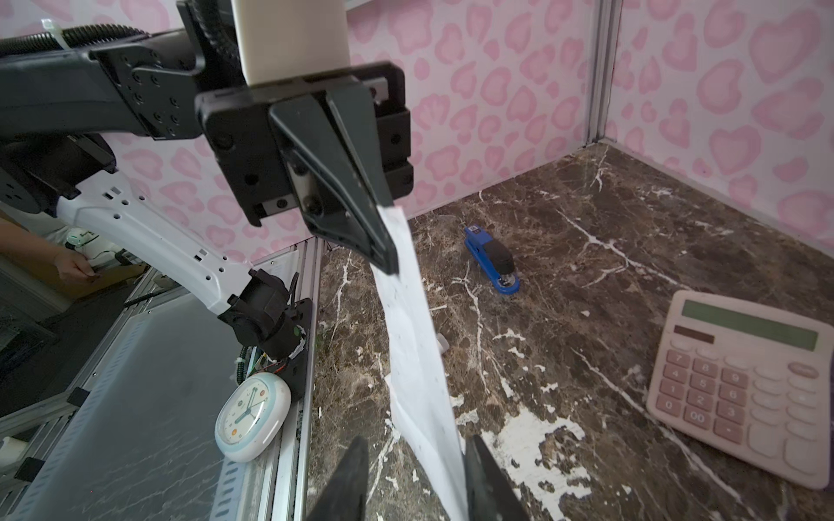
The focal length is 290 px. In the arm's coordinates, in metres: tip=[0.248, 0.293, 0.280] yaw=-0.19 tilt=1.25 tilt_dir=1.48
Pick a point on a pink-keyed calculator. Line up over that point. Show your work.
Pink-keyed calculator: pixel (739, 387)
Where the gripper would land: (427, 445)
Error right in the image: about 0.255 m
Error up in the image: about 0.081 m
Image right, in the arm's axes = (cos(yaw), sin(yaw)) = (cos(-0.19), sin(-0.19)) = (0.982, -0.189)
Image up, in the arm's axes = (-sin(yaw), cos(yaw)) = (0.189, 0.982)
Move = error right * image right + error up * image up = 0.255 * (0.982, -0.189) + 0.081 * (0.189, 0.982) = (0.266, 0.031) m
Target = tip + move = (0.248, 0.293) + (0.266, 0.031) = (0.514, 0.324) m
Length of the move = sqrt(0.266^2 + 0.031^2) = 0.268 m
Lined up to begin with (within 0.02 m)? 0.268 >= 0.02, so no
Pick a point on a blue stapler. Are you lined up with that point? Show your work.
Blue stapler: pixel (491, 252)
Where the gripper would land: (427, 445)
Error right in the image: about 0.057 m
Error up in the image: about 0.296 m
Image right, in the arm's axes = (cos(yaw), sin(yaw)) = (cos(-0.19), sin(-0.19)) = (0.982, -0.189)
Image up, in the arm's axes = (-sin(yaw), cos(yaw)) = (0.189, 0.982)
Move = error right * image right + error up * image up = 0.057 * (0.982, -0.189) + 0.296 * (0.189, 0.982) = (0.112, 0.280) m
Target = tip + move = (0.248, 0.293) + (0.112, 0.280) = (0.360, 0.573) m
Length of the move = sqrt(0.112^2 + 0.280^2) = 0.302 m
Lined up (within 0.02 m)? 0.302 >= 0.02, so no
